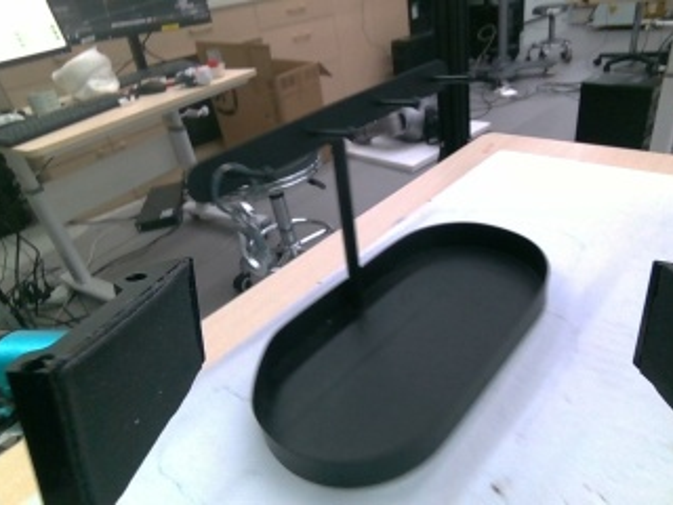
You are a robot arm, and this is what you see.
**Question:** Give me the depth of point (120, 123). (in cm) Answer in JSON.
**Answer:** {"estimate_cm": 126.4}

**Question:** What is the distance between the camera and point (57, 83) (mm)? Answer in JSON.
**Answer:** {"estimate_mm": 1536}

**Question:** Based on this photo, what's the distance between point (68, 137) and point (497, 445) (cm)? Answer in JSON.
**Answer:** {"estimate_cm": 122.4}

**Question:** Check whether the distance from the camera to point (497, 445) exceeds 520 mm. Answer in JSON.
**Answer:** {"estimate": false}

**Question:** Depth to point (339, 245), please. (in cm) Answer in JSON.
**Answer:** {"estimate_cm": 53.1}

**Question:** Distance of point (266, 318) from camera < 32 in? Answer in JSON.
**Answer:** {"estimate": true}

